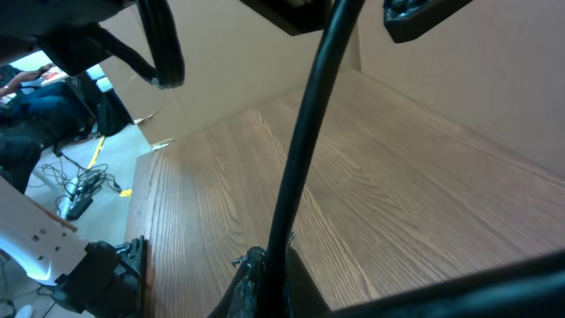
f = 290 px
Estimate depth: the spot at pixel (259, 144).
80.2 cm
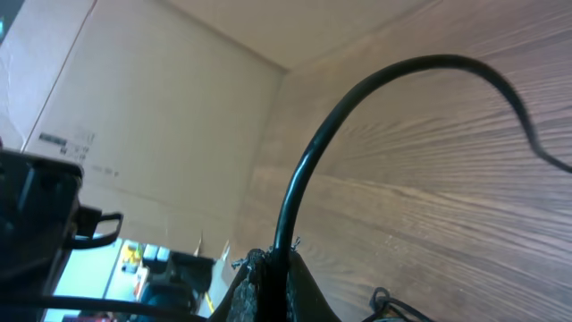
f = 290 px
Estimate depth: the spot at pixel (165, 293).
343.0 cm
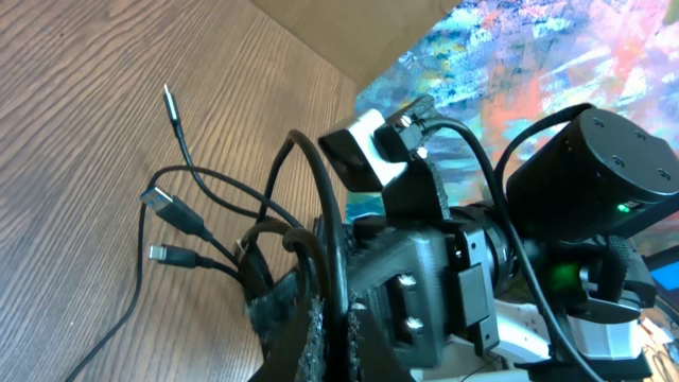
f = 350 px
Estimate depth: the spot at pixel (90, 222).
33.8 cm
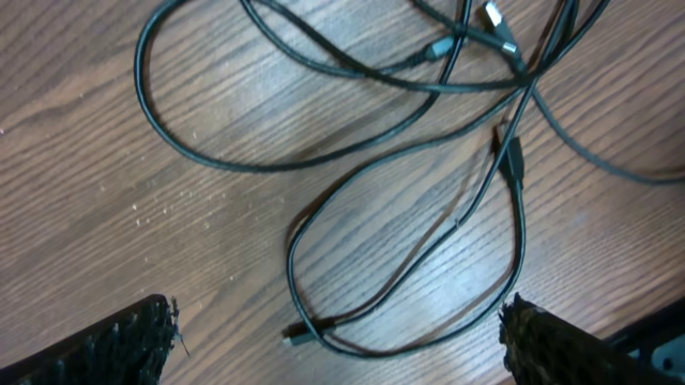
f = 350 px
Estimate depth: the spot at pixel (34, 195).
22.5 cm
